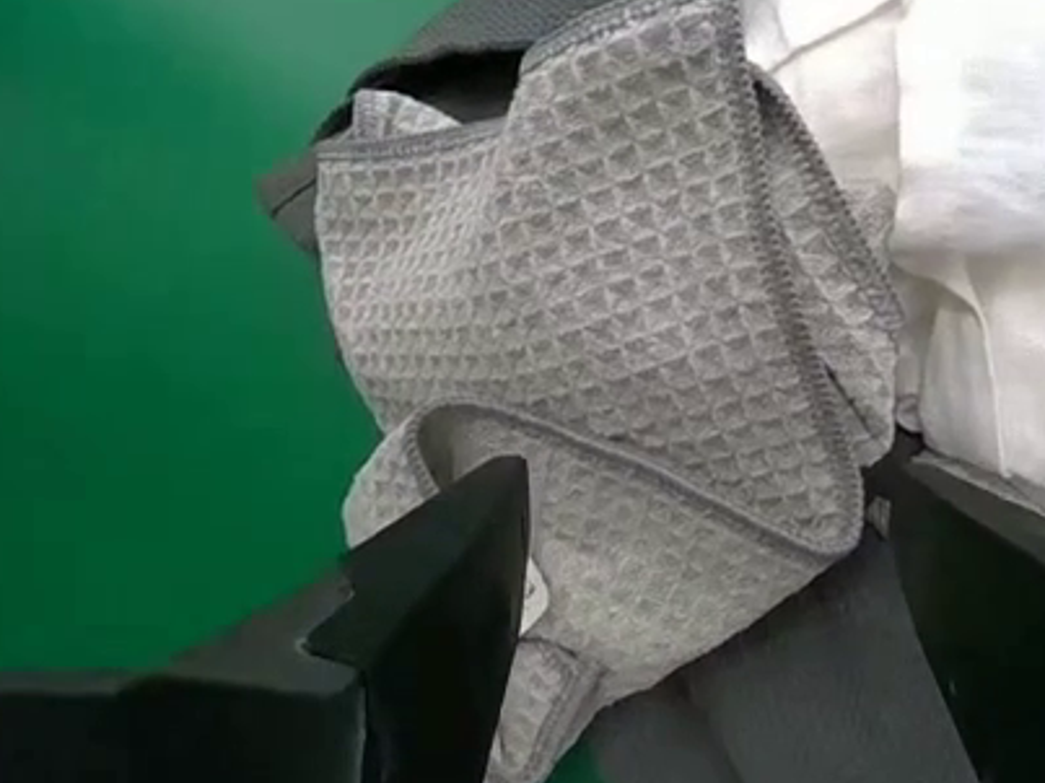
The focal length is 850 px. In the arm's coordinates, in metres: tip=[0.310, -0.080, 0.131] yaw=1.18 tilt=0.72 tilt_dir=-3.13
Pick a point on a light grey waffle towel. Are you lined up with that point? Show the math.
Light grey waffle towel: pixel (602, 245)
Where the gripper would land, going straight down: (808, 544)
Offset right in the image ≈ -0.036 m
Offset up in the image ≈ 0.062 m
Image right, in the arm's axes = (cos(yaw), sin(yaw)) = (cos(1.18), sin(1.18)) = (0.381, 0.925)
Image up, in the arm's axes = (-sin(yaw), cos(yaw)) = (-0.925, 0.381)
Move = offset right × image right + offset up × image up = -0.036 × (0.381, 0.925) + 0.062 × (-0.925, 0.381) = (-0.071, -0.010) m
New position = tip + move = (0.310, -0.080) + (-0.071, -0.010) = (0.239, -0.090) m
Distance to move = √((-0.071)² + (-0.010)²) = 0.072 m
Lined up (within 0.02 m)? 0.072 ≥ 0.02, so no
